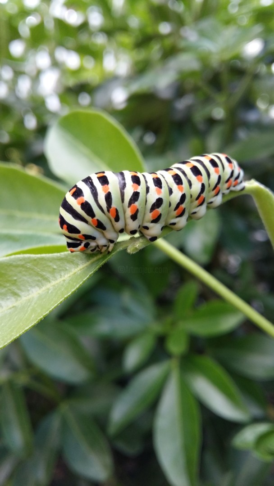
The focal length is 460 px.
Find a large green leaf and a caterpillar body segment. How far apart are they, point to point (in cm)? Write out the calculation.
Large green leaf: at (89, 146), depth ≈ 11.1 cm
Caterpillar body segment: at (144, 201), depth ≈ 8.9 cm
Difference in the image plane ≈ 2.0 cm
Depth difference = 11.1 - 8.9 = 2.2 cm
Straight-line distance = √(difference in the image plane² + depth difference²) = √(2.0² + 2.2²) = 3.0 cm
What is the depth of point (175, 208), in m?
0.093
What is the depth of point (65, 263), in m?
0.071
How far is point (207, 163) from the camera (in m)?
0.096
